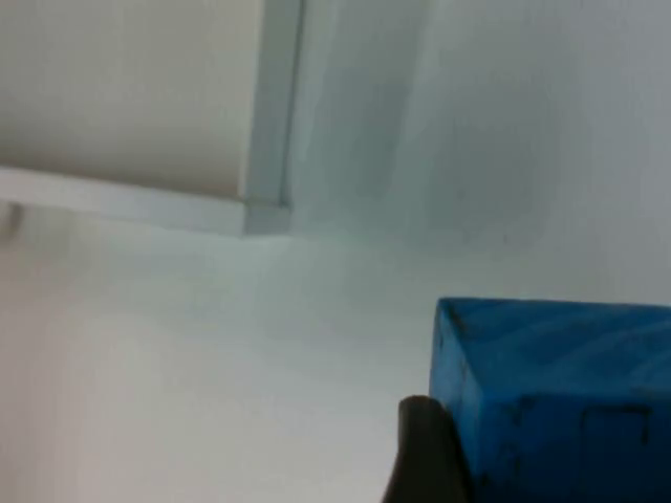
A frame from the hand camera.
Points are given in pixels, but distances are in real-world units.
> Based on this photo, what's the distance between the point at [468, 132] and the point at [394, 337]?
9.4 centimeters
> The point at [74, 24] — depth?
29.8 centimeters, roughly.
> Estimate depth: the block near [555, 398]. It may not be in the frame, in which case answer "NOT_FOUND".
The depth is 8.4 centimeters.
